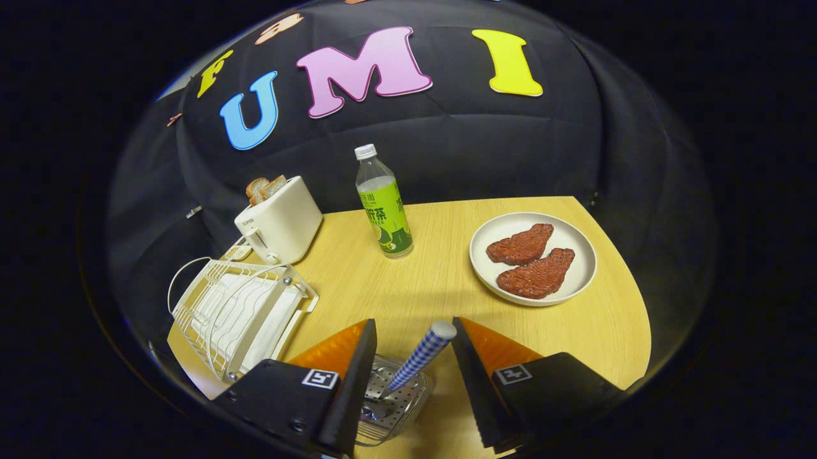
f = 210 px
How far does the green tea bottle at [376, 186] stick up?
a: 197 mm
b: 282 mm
a

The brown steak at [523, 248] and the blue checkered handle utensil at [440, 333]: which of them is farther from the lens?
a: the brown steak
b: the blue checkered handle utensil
a

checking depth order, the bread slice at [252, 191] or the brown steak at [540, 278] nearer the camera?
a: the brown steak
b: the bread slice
a

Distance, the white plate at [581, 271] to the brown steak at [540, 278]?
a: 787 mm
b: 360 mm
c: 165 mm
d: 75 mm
d

